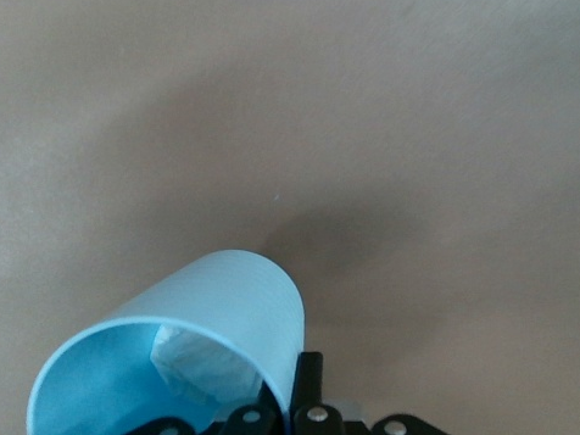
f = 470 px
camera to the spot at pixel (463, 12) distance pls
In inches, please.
roughly 7.4 in

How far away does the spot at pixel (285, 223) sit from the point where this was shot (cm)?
roughly 22.5 cm

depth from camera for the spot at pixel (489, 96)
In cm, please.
roughly 19.5 cm

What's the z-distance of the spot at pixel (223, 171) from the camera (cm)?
roughly 22.5 cm

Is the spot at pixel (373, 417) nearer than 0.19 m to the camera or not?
no

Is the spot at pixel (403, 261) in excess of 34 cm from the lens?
no

